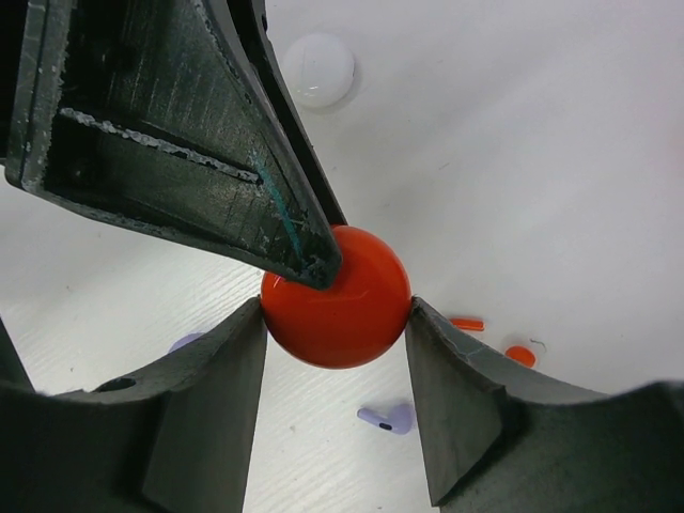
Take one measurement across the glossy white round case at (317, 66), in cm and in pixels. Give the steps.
True size ≈ 5.1 cm
Endpoints: (308, 36), (331, 106)
Apparent size = sqrt((331 - 308)^2 + (106 - 36)^2) = 74 px
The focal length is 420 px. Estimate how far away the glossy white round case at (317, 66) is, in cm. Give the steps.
Distance from the camera = focal length * true size / apparent size = 420 * 5.1 / 74 = 28.9 cm
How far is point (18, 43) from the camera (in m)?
0.095
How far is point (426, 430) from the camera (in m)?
0.115
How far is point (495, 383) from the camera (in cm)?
7.4
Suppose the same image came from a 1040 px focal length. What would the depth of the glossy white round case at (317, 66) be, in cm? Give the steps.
Distance from the camera = focal length * true size / apparent size = 1040 * 5.1 / 74 = 71.7 cm
